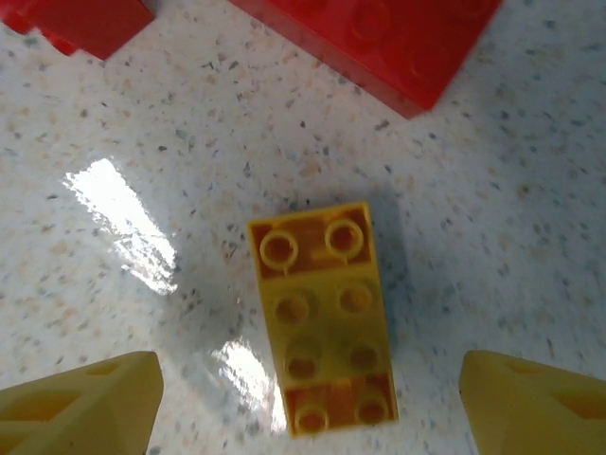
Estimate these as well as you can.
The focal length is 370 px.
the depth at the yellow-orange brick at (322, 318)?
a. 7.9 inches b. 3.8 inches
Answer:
b. 3.8 inches
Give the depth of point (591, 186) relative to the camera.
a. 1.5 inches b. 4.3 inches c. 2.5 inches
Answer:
b. 4.3 inches
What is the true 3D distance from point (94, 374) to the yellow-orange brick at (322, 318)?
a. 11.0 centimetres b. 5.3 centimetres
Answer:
b. 5.3 centimetres
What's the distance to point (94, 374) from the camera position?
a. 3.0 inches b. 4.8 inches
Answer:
a. 3.0 inches
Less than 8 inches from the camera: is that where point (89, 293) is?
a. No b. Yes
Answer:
b. Yes
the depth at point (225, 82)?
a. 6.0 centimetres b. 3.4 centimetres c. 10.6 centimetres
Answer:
c. 10.6 centimetres
